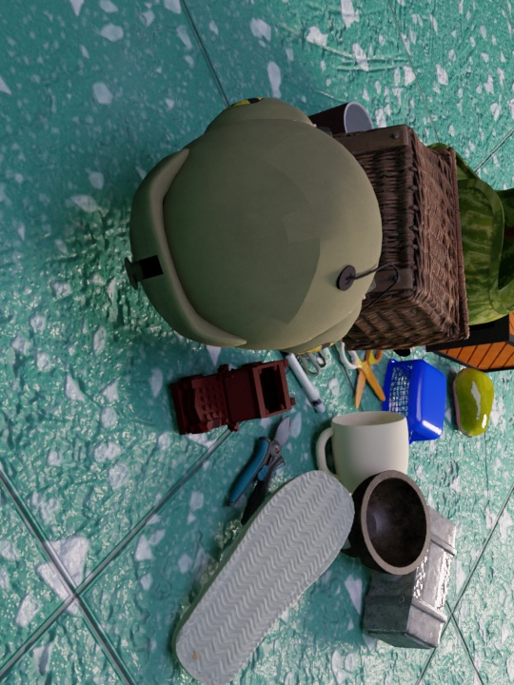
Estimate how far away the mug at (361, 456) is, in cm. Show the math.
Opposite edges: (314, 451), (409, 451)
Actual size parallel to the image plane: about 12.0 cm
Size in pixels = 409 - 314 = 95 px
Focal length: about 870 px
Depth = focal length * actual size / size in pixels = 870 * 12.0 / 95 = 109.9 cm
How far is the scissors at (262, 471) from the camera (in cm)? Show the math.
Opposite edges: (290, 428), (240, 520)
Actual size parallel to the image plane: about 12.0 cm
Size in pixels = sqrt((290 - 240)^2 + (520 - 428)^2) = 105 px
Depth = focal length * actual size / size in pixels = 870 * 12.0 / 105 = 99.4 cm
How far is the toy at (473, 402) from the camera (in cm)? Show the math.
Opposite edges: (472, 368), (472, 437)
Actual size parallel to the image plane: about 11.2 cm
Size in pixels = 437 - 368 = 69 px
Depth = focal length * actual size / size in pixels = 870 * 11.2 / 69 = 141.2 cm
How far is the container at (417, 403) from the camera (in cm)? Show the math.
Opposite edges: (413, 359), (413, 442)
Actual size parallel to the image plane: about 12.0 cm
Size in pixels = 442 - 359 = 83 px
Depth = focal length * actual size / size in pixels = 870 * 12.0 / 83 = 125.8 cm
